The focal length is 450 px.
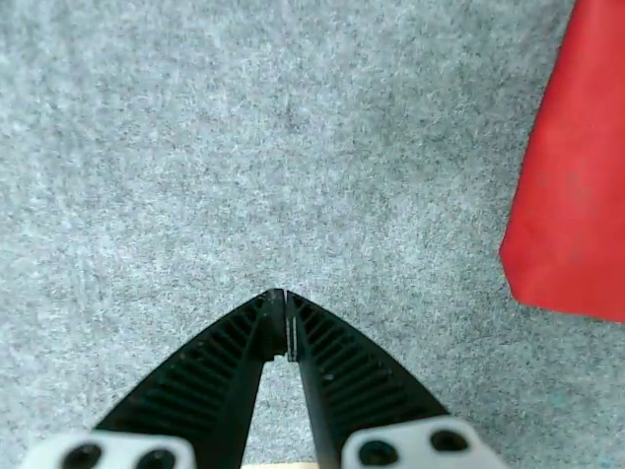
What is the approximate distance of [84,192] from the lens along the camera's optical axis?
18.7 centimetres

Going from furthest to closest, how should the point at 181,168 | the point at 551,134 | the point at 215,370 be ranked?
the point at 181,168 → the point at 551,134 → the point at 215,370

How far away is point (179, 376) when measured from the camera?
0.312 feet

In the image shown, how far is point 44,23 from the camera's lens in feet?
0.545

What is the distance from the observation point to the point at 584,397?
0.698 ft

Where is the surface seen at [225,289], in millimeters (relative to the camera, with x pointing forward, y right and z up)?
(199, -39, -24)

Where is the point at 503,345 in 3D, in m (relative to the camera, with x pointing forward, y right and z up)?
(0.205, 0.086, -0.050)

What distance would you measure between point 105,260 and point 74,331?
0.041 meters

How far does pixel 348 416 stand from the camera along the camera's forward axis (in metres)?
0.085

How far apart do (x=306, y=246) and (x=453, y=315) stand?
7.3 cm

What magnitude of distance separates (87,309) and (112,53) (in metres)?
0.112

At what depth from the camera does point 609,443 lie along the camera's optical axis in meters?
0.222

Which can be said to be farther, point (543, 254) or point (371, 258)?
point (371, 258)

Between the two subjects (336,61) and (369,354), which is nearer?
(369,354)

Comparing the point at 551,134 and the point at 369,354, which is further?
the point at 551,134

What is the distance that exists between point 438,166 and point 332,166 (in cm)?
4.2

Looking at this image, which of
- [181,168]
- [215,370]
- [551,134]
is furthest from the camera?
[181,168]

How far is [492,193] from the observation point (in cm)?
18.3

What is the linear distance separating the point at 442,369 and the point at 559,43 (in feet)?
0.466

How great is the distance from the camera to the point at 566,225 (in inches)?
5.97

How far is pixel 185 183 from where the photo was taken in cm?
18.5

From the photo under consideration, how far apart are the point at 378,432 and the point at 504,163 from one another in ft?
0.444

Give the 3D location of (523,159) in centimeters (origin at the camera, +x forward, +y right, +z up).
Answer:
(16.8, 7.8, 2.8)
